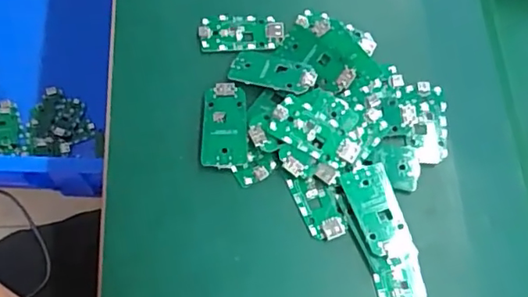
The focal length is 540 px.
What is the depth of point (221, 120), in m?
0.386
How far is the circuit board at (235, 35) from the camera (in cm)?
42.1
